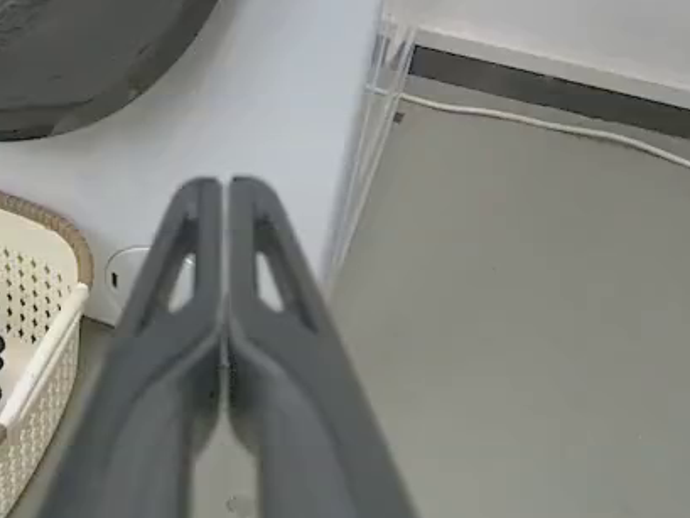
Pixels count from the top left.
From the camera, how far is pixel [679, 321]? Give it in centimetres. 85.5 centimetres
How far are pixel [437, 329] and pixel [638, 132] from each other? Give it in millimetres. 428 millimetres
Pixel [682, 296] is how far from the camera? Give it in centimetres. 88.2 centimetres
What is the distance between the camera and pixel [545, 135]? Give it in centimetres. 104.4 centimetres
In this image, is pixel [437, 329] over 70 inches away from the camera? No
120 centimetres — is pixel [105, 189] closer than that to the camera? Yes
